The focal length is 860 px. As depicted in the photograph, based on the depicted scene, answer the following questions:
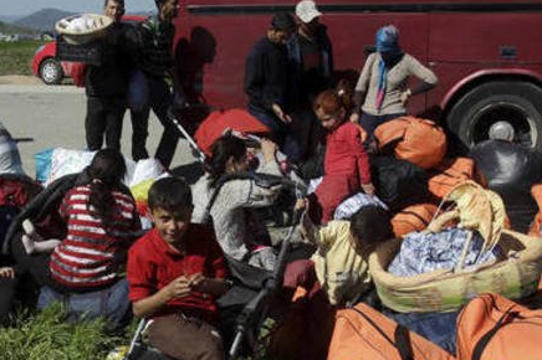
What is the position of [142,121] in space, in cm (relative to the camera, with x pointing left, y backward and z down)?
(124, -829, -56)

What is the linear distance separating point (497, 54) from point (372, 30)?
1145 millimetres

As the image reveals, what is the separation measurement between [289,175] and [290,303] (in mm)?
1445

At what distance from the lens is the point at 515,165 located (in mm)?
7058

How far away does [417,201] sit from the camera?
6576mm

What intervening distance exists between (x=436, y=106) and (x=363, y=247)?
3697mm

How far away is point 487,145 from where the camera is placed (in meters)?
7.32

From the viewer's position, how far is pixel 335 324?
14.0ft

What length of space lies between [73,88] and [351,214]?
14593 millimetres

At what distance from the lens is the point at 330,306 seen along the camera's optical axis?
188 inches

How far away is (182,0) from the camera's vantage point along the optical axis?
8.35 meters

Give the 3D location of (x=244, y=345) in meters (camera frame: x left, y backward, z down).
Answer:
(0.13, -4.14, 0.81)

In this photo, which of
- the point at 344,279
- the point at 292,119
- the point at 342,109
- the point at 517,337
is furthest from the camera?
the point at 292,119

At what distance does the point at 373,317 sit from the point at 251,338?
59 cm

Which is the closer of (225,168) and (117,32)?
(225,168)

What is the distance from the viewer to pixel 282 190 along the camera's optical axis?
5990 millimetres

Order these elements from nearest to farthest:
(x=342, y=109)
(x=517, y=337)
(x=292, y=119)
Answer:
(x=517, y=337), (x=342, y=109), (x=292, y=119)

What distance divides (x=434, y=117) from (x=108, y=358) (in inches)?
176

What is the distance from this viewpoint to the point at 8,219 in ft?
19.2

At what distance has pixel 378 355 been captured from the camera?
3.80 meters

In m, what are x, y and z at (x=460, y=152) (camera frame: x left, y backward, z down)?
(-1.74, -8.01, -0.25)

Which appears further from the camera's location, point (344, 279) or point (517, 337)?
point (344, 279)

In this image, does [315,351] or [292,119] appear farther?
[292,119]
